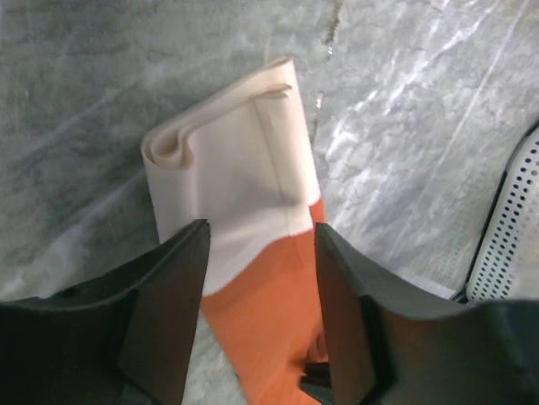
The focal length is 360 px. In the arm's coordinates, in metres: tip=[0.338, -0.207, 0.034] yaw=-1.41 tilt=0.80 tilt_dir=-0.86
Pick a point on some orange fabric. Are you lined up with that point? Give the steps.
Orange fabric: at (263, 318)
Going straight down, the gripper lands at: (232, 208)
Offset right in the picture ≈ 0.016 m
Offset up in the picture ≈ -0.082 m
Picture right, in the arm's axes = (cos(yaw), sin(yaw)) = (cos(-1.41), sin(-1.41)) = (0.160, -0.987)
Picture up, in the arm's axes = (-sin(yaw), cos(yaw)) = (0.987, 0.160)
Move = offset right × picture right + offset up × picture up = 0.016 × (0.160, -0.987) + (-0.082) × (0.987, 0.160) = (-0.078, -0.029) m
Target = tip + move = (0.338, -0.207) + (-0.078, -0.029) = (0.260, -0.236) m
Distance to move = √((-0.078)² + (-0.029)²) = 0.083 m
Lined up (within 0.02 m)? 0.083 ≥ 0.02, so no
